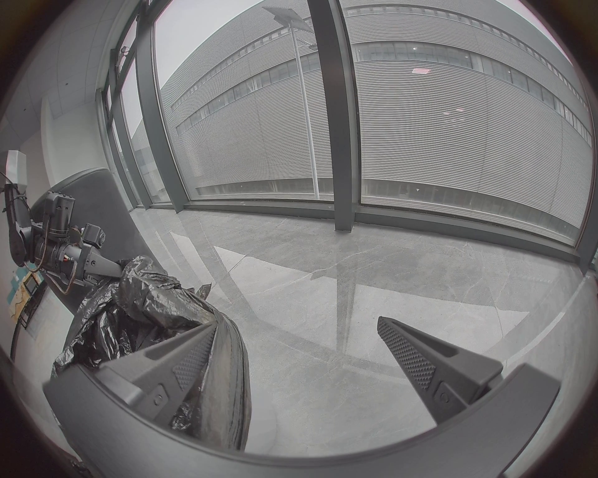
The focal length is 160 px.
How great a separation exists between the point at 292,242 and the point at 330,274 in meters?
0.212

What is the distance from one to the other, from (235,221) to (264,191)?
0.233 meters

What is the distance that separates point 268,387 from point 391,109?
82.0 cm

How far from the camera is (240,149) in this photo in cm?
78.8

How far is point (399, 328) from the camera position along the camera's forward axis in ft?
0.229

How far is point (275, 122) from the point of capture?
24.80 inches

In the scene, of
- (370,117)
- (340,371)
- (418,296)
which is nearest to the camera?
(340,371)

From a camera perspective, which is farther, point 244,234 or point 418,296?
point 244,234

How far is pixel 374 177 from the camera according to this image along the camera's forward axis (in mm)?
579

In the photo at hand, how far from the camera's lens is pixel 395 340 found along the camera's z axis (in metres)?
0.070

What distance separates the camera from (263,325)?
13.20 inches

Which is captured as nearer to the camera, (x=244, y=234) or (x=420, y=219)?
(x=420, y=219)

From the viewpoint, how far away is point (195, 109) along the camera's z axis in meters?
0.730

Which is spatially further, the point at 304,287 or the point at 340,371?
the point at 304,287

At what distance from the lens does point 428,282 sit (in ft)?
1.084

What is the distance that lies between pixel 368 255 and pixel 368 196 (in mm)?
300

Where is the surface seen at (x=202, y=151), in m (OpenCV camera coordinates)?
(-0.650, -0.596, 0.910)

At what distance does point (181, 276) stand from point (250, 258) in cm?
28.9

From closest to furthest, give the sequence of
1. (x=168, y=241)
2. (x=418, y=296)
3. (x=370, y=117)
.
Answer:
1. (x=418, y=296)
2. (x=370, y=117)
3. (x=168, y=241)

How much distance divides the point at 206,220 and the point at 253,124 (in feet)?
2.107

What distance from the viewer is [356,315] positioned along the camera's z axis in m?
0.316

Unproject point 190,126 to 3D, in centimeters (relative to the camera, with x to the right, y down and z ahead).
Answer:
(-72.5, -76.1, 82.2)

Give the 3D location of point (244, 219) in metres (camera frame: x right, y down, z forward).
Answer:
(-0.297, -0.111, 0.851)
